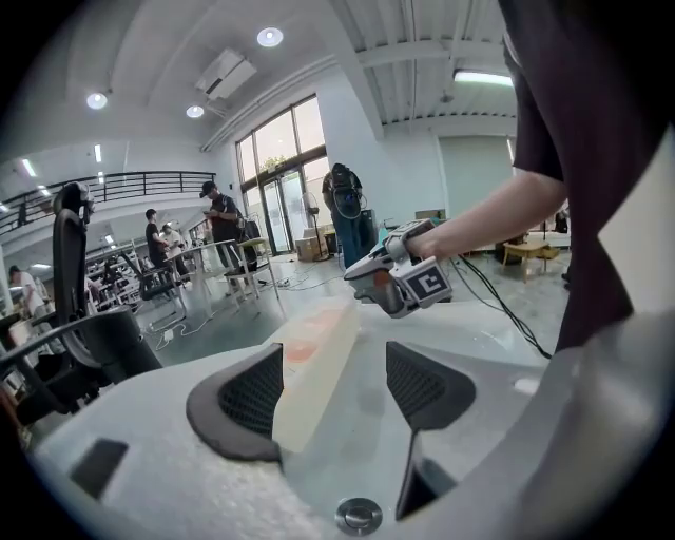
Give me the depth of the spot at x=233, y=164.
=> 439cm
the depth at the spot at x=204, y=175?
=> 429cm
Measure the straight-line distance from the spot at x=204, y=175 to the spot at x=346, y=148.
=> 520cm
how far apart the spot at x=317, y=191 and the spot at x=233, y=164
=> 350cm
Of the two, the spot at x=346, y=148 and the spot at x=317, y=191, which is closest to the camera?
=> the spot at x=346, y=148
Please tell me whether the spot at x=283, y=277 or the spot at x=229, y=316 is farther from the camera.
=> the spot at x=283, y=277
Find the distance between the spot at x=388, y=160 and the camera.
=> 293cm
